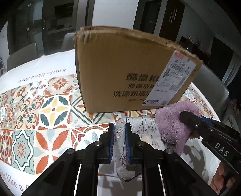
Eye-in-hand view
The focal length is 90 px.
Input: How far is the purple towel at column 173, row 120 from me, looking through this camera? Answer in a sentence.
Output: The purple towel at column 173, row 120 appears at a camera distance of 0.125 m.
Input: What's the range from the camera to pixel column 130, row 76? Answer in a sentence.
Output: The camera is separated from pixel column 130, row 76 by 0.126 m.
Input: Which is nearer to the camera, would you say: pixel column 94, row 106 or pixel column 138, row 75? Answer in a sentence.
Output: Of pixel column 94, row 106 and pixel column 138, row 75, the shallower in depth is pixel column 138, row 75.
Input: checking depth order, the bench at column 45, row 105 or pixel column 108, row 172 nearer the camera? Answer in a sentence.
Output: Out of the bench at column 45, row 105 and pixel column 108, row 172, closest to the camera is pixel column 108, row 172.
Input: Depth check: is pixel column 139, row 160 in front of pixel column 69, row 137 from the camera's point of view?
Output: Yes
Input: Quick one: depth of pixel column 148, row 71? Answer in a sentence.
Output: The depth at pixel column 148, row 71 is 0.124 m.
